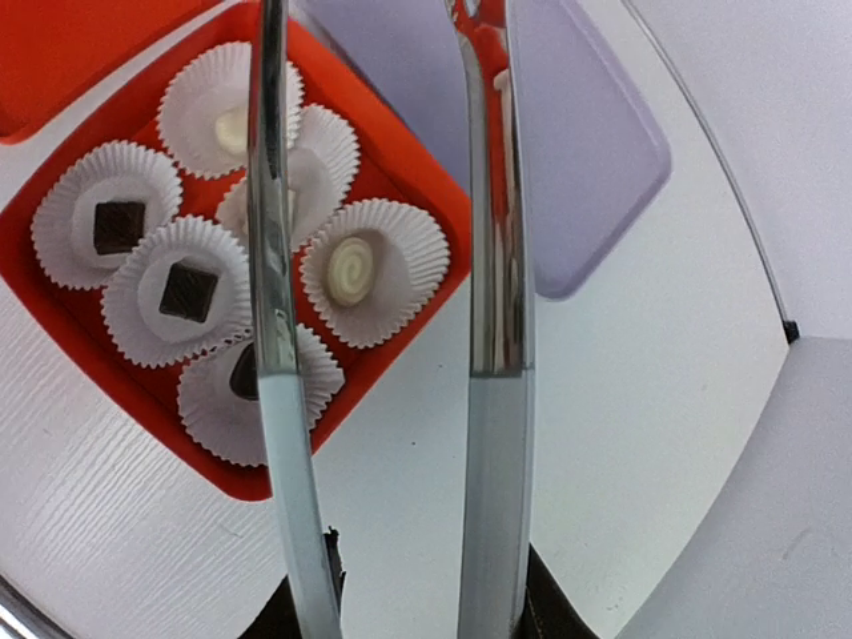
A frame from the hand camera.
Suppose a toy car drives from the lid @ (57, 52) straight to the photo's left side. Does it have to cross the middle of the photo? No
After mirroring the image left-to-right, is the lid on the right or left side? Right
